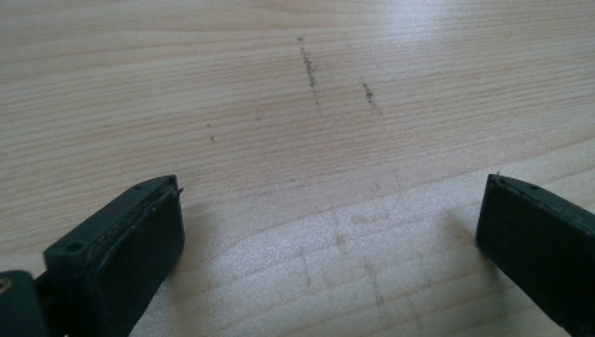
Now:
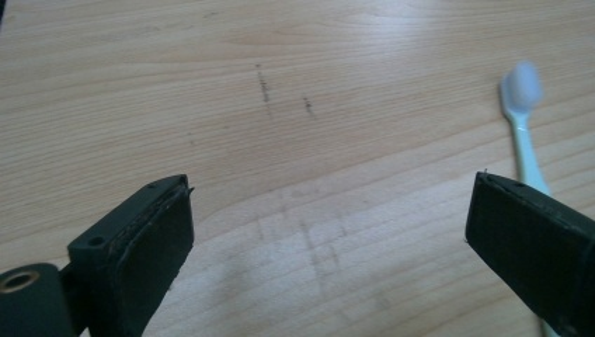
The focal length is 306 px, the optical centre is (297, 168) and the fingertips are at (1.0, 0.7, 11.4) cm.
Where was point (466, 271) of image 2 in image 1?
out of view
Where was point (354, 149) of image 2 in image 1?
[435, 158]
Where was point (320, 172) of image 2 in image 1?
[390, 188]
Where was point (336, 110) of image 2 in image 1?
[407, 102]
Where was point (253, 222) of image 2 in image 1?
[297, 258]
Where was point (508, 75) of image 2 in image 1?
out of view
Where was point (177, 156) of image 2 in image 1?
[191, 156]
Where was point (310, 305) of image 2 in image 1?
out of view
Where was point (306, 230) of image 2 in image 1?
[374, 276]
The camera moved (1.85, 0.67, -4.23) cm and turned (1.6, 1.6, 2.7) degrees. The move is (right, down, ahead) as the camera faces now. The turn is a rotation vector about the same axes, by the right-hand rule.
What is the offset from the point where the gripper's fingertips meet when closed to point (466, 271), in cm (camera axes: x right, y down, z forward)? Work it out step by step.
Match in image 1: out of view, so can't triangulate
Depth ≈ 12.5 cm
Right of the camera = (x - centre x) · depth / focal length = (466 - 297) · 12.5 / 306 = 6.9 cm
Down from the camera = (y - centre y) · depth / focal length = (271 - 168) · 12.5 / 306 = 4.2 cm
Offset = (right, down, depth) - fingertips = (6.9, 4.2, 12.5) - (1.0, 0.7, 11.4) = (5.9, 3.5, 1.1) cm
Is that point where the fingertips would close? no
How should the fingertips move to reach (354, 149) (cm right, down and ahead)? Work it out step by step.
Match in image 1: (435, 158)
Lens distortion: small
Without the rotation = (435, 158) rotated by (-1.6, -1.6, -2.7) degrees = (424, 160)
Shift in x = 424 - 354 = 70 px
Pixels from centre = 424 - 297 = 127 px
Depth = (focal length · move right - pixels from centre · move ahead) / shift = (306 · 1.85 - 127 · (-4.23)) / 70 = (566.1 - (-537.21)) / 70 = 1103.31 / 70 = 15.8 cm
Right of the camera = (x - centre x) · depth / focal length = (354 - 297) · 15.8 / 306 = 2.9 cm
Down from the camera = (y - centre y) · depth / focal length = (149 - 168) · 15.8 / 306 = -1.0 cm
Offset = (right, down, depth) - fingertips = (2.9, -1.0, 15.8) - (1.0, 0.7, 11.4) = (1.9, -1.7, 4.4) cm
Is that point where the fingertips would close? no
